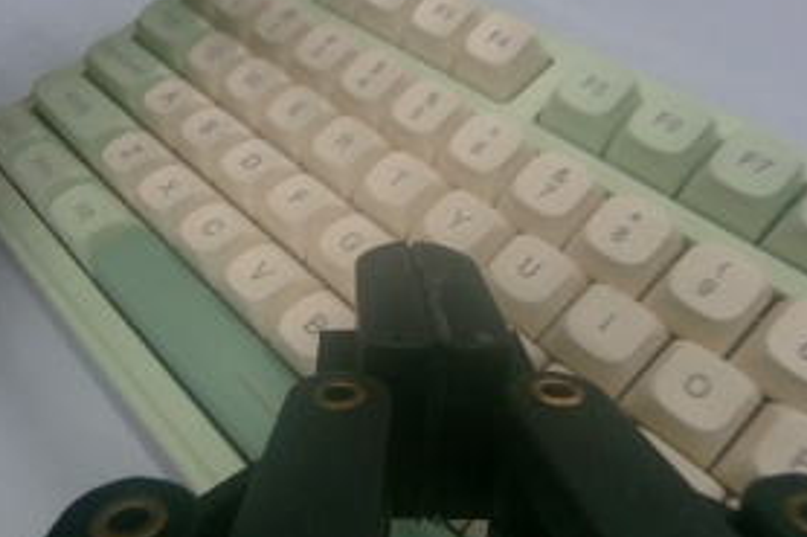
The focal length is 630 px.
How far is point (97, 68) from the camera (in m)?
0.183
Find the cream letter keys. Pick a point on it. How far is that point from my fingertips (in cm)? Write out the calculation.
Where the fingertips would meet: pixel (414, 349), depth ≈ 11.2 cm
Cream letter keys: pixel (390, 190), depth ≈ 14.2 cm
Forward = object depth − fingertip depth = 14.2 − 11.2 = 3.0 cm
Right of the fingertips ≈ -0.3 cm
Down from the fingertips ≈ -3.4 cm
Distance = √(forward² + right² + down²) = √(3.0² + (-0.3)² + (-3.4)²) = 4.5 cm
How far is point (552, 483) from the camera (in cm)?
6.3
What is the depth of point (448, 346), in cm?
8.1
